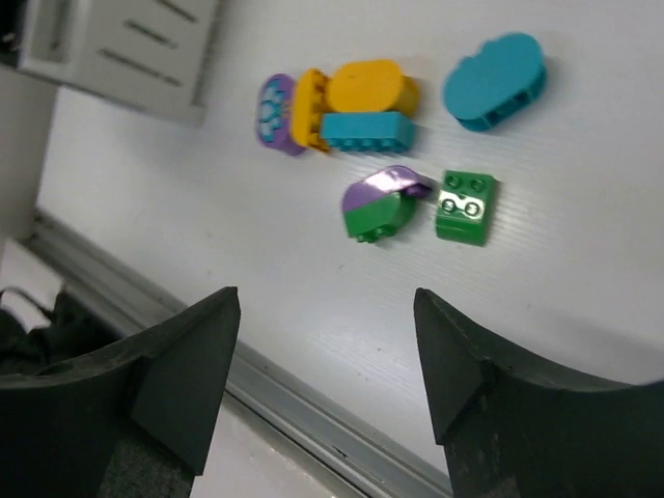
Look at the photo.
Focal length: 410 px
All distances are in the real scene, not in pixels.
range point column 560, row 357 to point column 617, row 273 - 62mm.
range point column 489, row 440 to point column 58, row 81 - 455mm.
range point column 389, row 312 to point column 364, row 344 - 35mm.
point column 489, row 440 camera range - 73mm.
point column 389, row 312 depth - 316mm.
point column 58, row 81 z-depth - 371mm.
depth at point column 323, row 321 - 348mm.
